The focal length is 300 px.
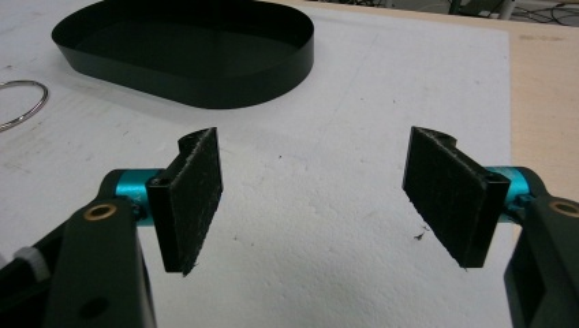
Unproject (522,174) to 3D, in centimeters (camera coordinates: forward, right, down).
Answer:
(8.1, 6.4, 0.3)

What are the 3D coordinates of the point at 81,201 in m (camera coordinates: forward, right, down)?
(0.191, -0.134, 0.025)

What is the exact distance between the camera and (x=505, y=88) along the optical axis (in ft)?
0.796

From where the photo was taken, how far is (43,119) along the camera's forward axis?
256mm

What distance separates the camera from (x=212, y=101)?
0.796 ft

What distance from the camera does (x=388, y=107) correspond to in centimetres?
23.6

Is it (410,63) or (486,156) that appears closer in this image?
(486,156)

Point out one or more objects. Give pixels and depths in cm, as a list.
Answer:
- black oval tray (205, 88): 23.3 cm

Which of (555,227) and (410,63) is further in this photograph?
(410,63)

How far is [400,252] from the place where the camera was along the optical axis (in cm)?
15.3

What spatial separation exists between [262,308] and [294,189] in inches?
2.82

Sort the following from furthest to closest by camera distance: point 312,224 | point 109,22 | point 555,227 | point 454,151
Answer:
point 109,22
point 312,224
point 454,151
point 555,227

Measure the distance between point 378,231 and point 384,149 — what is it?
0.065 m

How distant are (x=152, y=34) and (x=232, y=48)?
0.384 ft

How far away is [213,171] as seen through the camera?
9.9 cm

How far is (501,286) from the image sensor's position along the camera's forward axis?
138 mm

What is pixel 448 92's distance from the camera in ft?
0.801

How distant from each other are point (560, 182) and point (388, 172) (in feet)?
0.333
